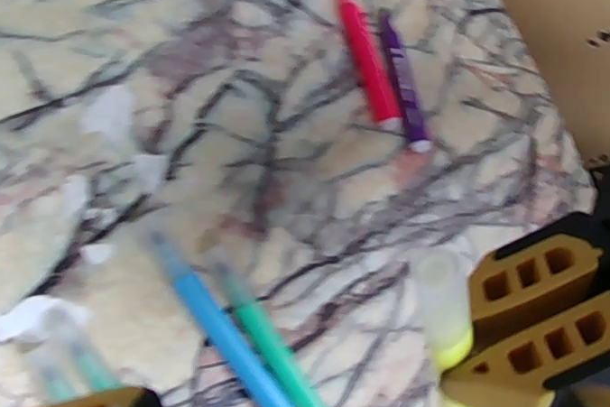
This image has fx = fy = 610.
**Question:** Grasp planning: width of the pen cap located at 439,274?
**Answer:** Approximately 1.6 centimeters.

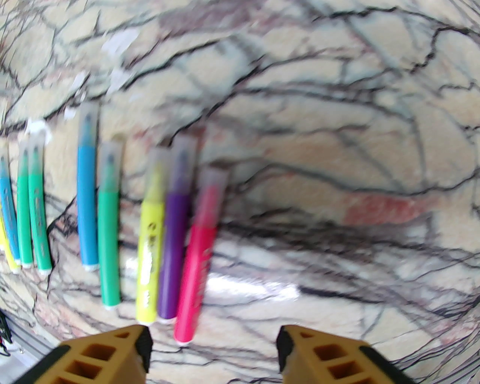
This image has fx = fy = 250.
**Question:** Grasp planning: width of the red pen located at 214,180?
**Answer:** Approximately 1.6 centimeters.

